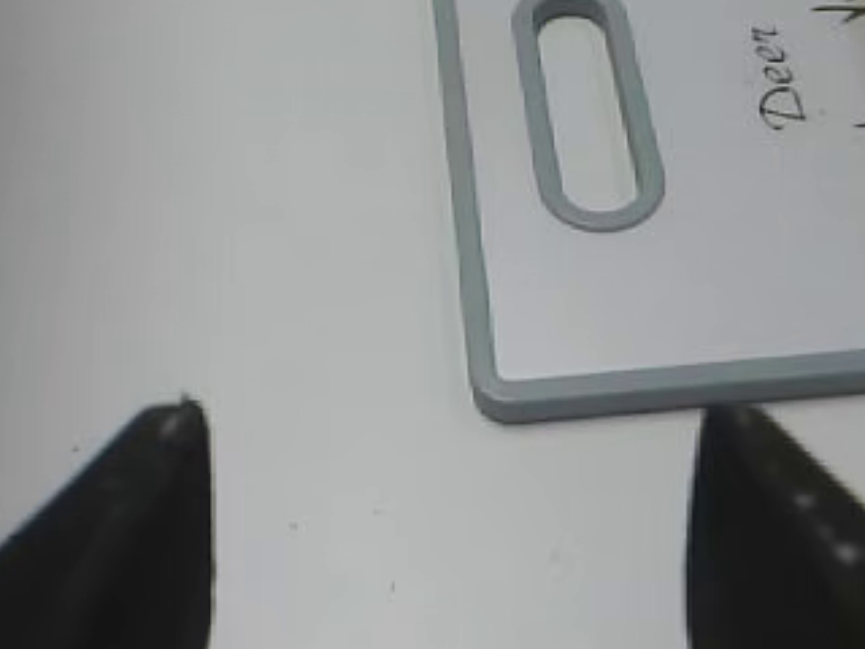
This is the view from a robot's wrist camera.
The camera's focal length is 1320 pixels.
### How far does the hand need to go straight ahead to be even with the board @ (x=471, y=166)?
0.304 m

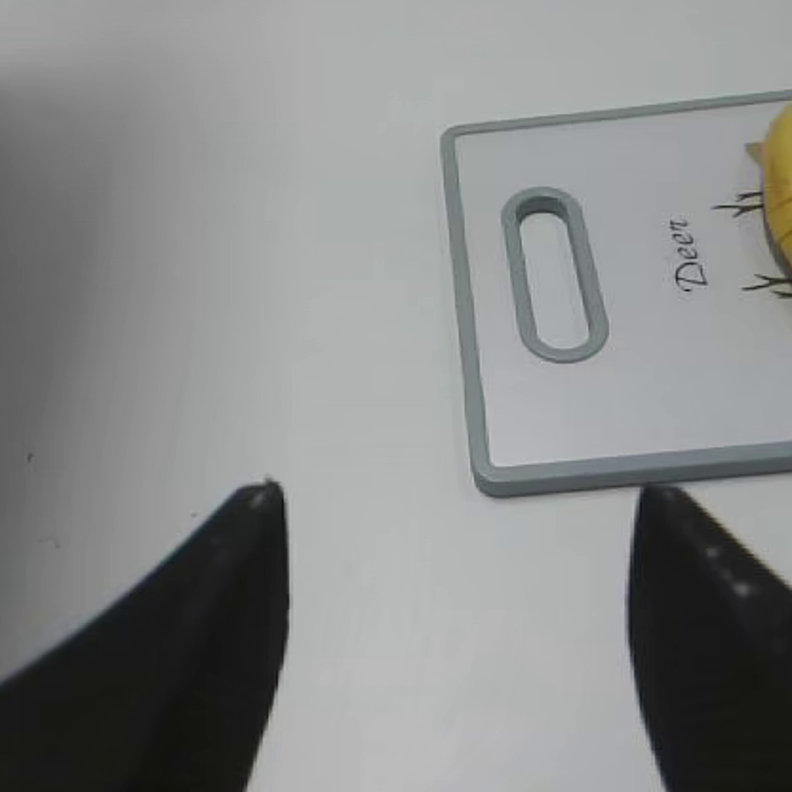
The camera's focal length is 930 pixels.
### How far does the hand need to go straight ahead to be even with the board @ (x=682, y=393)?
0.260 m

